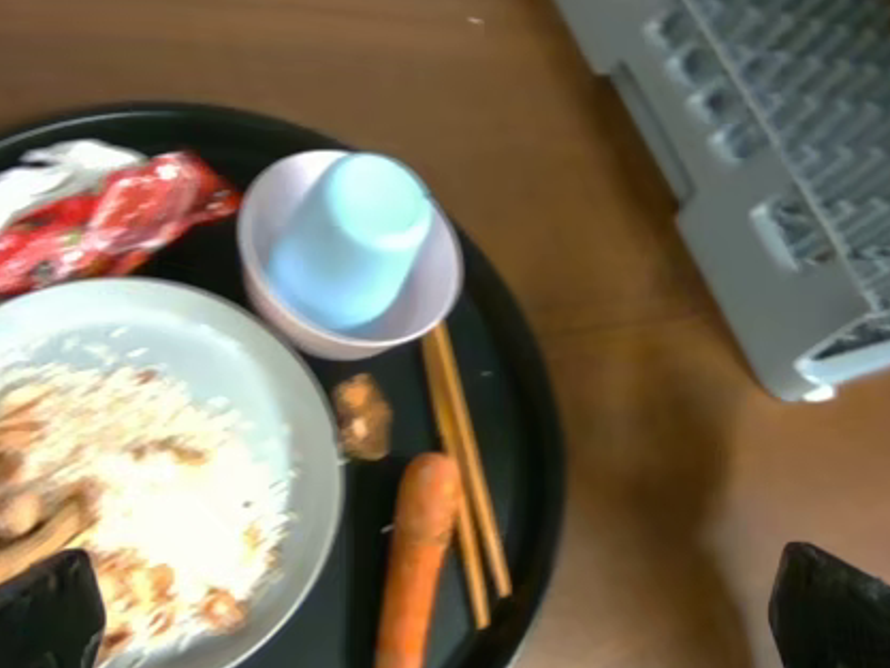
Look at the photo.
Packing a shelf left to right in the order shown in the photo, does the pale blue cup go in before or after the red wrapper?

after

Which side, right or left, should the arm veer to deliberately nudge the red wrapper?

left

